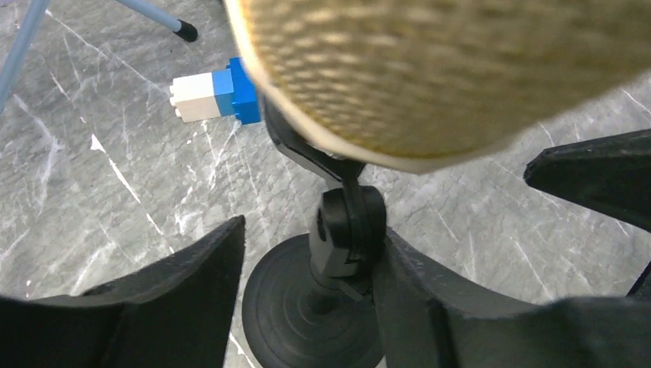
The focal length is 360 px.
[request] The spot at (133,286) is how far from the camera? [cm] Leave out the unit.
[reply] 7.8
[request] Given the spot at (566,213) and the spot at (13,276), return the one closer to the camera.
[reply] spot at (13,276)
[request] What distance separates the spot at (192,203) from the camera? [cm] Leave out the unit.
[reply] 32.0
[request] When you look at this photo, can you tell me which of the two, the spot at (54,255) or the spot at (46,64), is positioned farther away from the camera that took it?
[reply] spot at (46,64)
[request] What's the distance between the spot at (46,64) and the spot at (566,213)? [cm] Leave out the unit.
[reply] 56.8
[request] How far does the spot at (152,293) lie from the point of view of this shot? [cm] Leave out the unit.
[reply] 7.3
